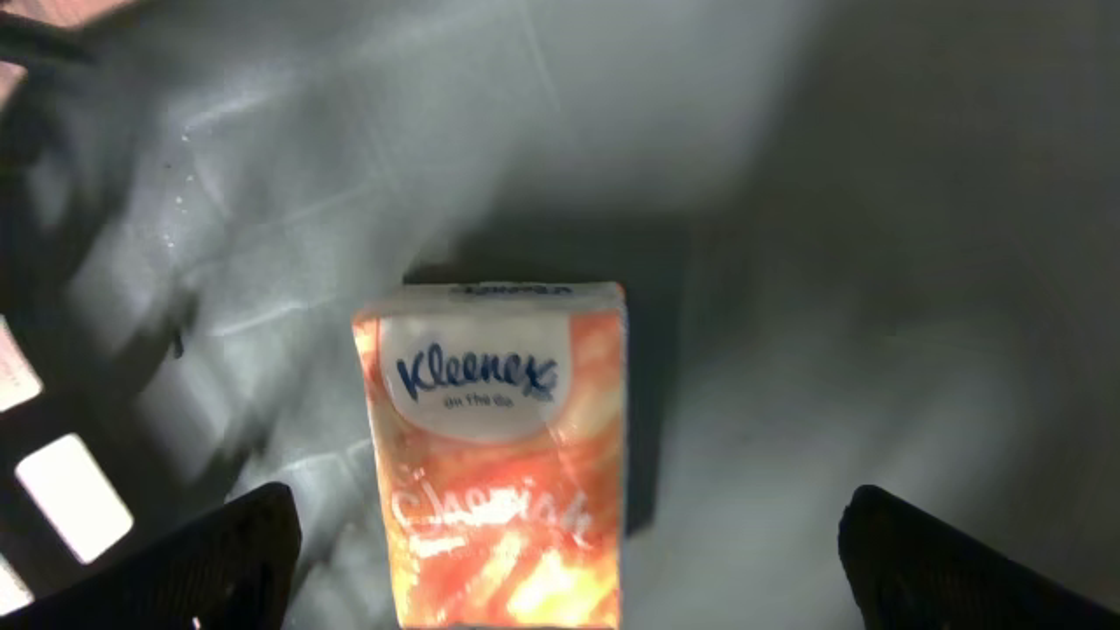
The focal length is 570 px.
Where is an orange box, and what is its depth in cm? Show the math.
Position in the image: (492, 357)
Edge pixels: (377, 455), (623, 455)
Apparent size = 623 - 377 = 246 px
Actual size: about 4.7 cm
Distance from the camera = focal length * actual size / apparent size = 570 * 4.7 / 246 = 10.9 cm
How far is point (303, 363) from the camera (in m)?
0.136
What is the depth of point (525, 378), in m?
0.101
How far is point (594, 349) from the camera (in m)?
0.099
